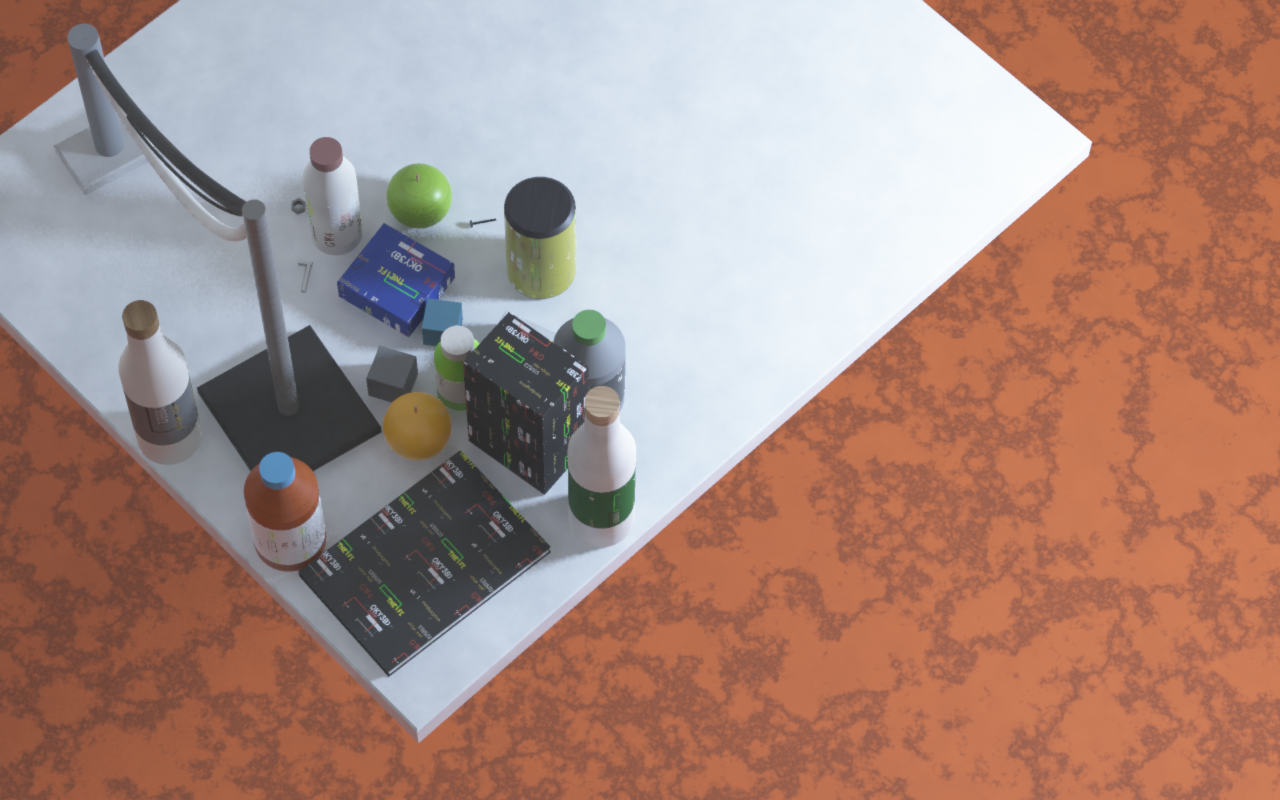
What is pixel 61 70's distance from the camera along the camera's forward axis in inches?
162.36

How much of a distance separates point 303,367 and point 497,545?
0.256 metres

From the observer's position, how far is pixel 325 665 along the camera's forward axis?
12.354ft

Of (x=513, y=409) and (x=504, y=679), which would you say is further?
(x=504, y=679)

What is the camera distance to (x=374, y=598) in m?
3.001

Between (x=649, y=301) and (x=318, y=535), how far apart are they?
15.72 inches

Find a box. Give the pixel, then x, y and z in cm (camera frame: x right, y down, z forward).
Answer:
(524, 401), at (-10.1, 0.1, 293.0)

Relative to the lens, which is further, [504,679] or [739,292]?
[504,679]

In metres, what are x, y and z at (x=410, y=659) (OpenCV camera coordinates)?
(-0.205, 0.231, 2.985)

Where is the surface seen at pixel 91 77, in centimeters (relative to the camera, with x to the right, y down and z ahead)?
(-50.5, -29.7, 308.1)

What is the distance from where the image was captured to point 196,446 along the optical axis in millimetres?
3073

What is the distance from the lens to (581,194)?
3210mm

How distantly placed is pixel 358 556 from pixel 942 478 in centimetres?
105.5

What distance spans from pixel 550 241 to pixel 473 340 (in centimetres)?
11.9

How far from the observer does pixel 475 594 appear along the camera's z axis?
9.856 feet

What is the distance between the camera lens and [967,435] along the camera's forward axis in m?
3.909

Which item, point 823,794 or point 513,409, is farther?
point 823,794

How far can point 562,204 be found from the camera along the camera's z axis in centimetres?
306.3
